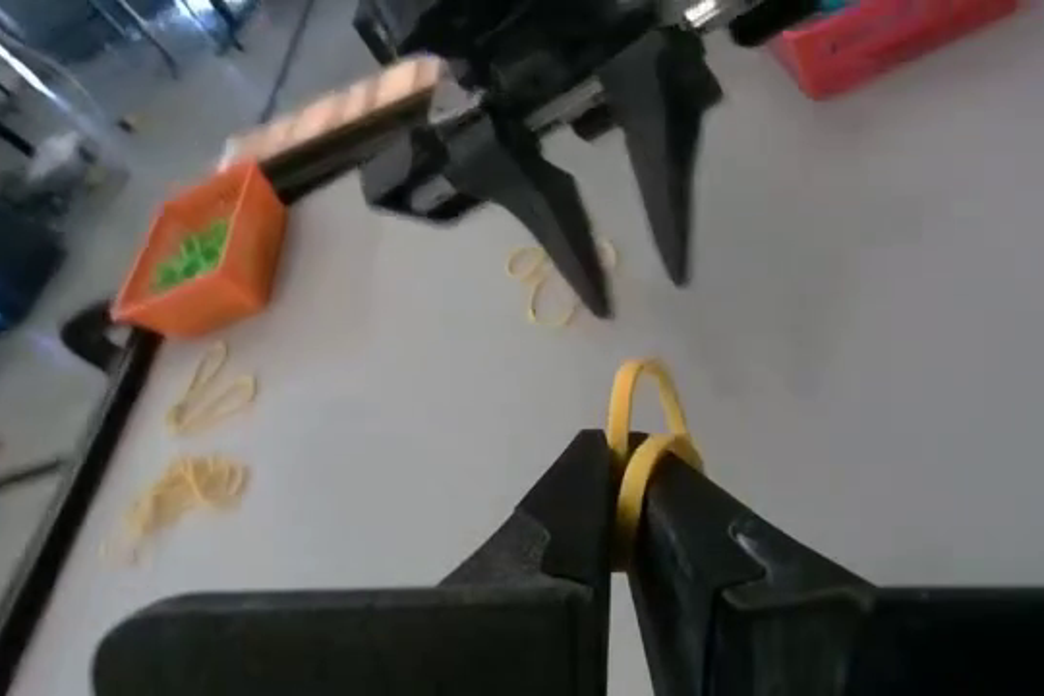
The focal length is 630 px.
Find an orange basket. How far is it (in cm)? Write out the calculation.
Location: (223, 296)
Opposite edges: (173, 336), (258, 166)
Span in the image = sqrt((258 - 173)^2 + (336 - 166)^2) = 190 px
Real span ≈ 15.8 cm
Depth = focal length * real span / span in the image = 630 * 15.8 / 190 = 52.4 cm
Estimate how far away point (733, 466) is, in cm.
28.4
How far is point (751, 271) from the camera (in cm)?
33.8
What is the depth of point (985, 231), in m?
0.296
